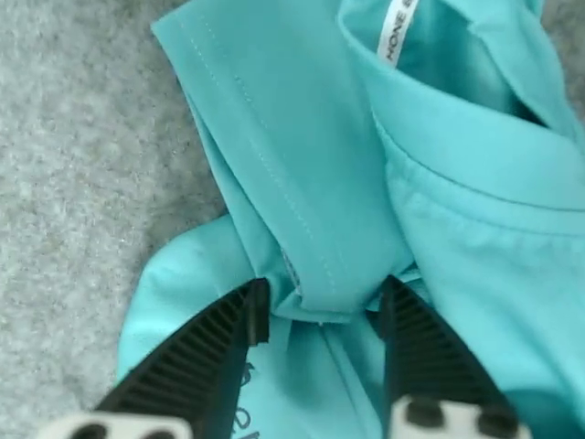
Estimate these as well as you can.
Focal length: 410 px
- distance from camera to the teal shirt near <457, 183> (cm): 11.0
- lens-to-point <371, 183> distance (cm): 13.5
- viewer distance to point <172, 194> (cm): 16.1
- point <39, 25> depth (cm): 14.6
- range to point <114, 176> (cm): 16.0
